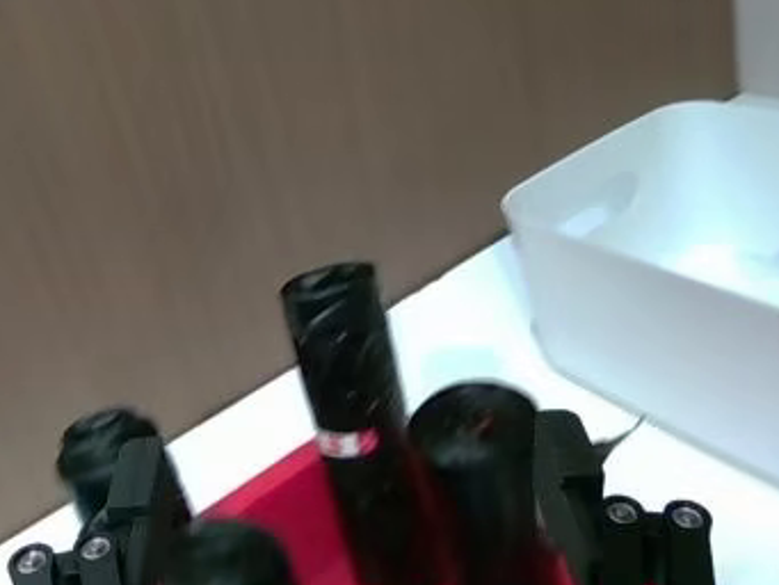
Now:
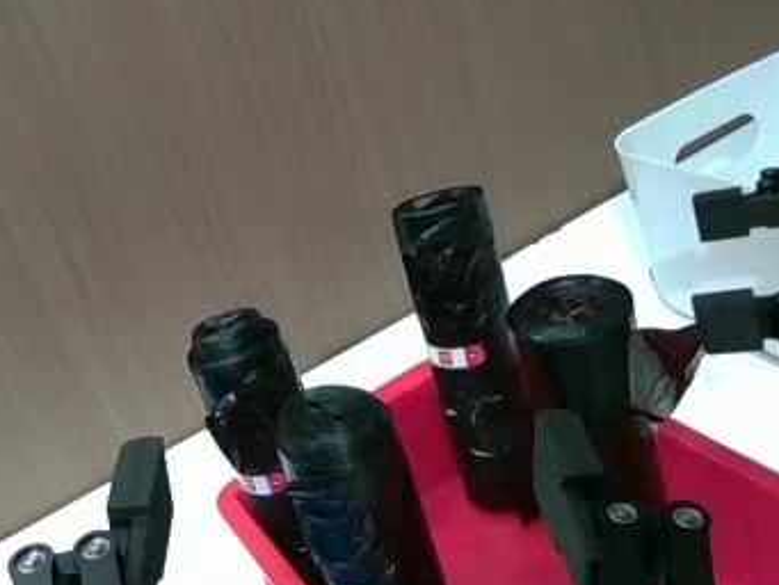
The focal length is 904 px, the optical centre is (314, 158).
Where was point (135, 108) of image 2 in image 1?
[0, 160]
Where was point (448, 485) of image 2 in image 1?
[335, 571]
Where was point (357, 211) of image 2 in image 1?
[238, 265]
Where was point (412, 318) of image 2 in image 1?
[293, 374]
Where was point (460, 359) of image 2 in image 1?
[351, 447]
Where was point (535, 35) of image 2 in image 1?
[423, 83]
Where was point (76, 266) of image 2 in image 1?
out of view
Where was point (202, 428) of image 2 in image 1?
[67, 500]
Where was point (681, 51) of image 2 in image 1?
[562, 99]
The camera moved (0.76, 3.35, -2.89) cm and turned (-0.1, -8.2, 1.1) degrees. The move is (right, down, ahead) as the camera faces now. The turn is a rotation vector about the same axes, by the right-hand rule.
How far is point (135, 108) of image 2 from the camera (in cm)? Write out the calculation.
Same point in image 1: (0, 160)
Lens distortion: small
With the camera's turn undone = (0, 160) rotated by (0.1, 8.2, -1.1) degrees = (139, 163)
Shift in y = 163 - 108 = 55 px
Pixels from centre = 163 - 158 = 5 px
Depth = (focal length · move down - pixels from centre · move ahead) / shift = (904 · 3.35 - 5 · (-2.89)) / 55 = (3028.4 - (-14.45)) / 55 = 3042.85 / 55 = 55.3 cm
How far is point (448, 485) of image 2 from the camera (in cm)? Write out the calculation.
Same point in image 1: (335, 571)
Lens distortion: small
With the camera's turn undone = (335, 571) rotated by (0.1, 8.2, -1.1) degrees = (474, 573)
Shift in y = 573 - 485 = 88 px
Pixels from centre = 573 - 158 = 415 px
Depth = (focal length · move down - pixels from centre · move ahead) / shift = (904 · 3.35 - 415 · (-2.89)) / 88 = (3028.4 - (-1199.35)) / 88 = 4227.75 / 88 = 48.0 cm
